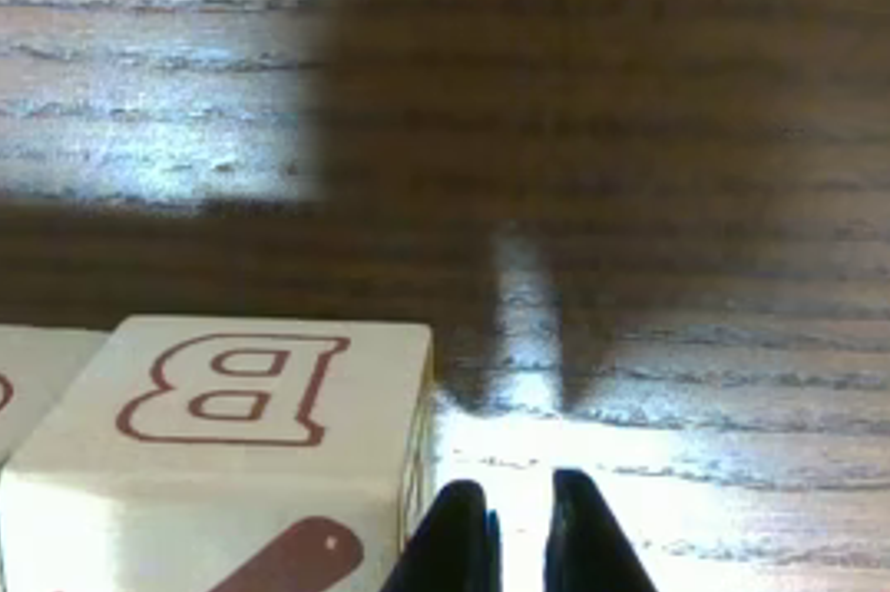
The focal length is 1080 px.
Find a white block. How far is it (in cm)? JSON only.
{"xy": [213, 481], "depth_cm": 7.9}
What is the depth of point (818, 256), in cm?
10.3
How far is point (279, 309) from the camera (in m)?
0.11
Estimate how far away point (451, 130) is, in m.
0.10
